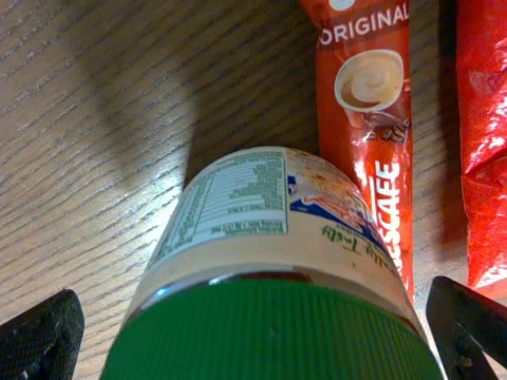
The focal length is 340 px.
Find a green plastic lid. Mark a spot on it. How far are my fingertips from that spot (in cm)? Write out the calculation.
Where the fingertips would meet: pixel (245, 314), depth: about 9.5 cm
Green plastic lid: pixel (262, 328), depth: about 5.3 cm
Forward = object depth - fingertip depth = 5.3 - 9.5 = -4.2 cm
Right of the fingertips: about 0.3 cm
Down from the fingertips: about -1.3 cm
Straight-line distance = sqrt(forward^2 + right^2 + down^2) = sqrt((-4.2)^2 + 0.3^2 + (-1.3)^2) = 4.4 cm
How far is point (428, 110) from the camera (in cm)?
10.7
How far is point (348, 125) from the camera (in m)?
0.09
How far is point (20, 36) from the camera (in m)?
0.10
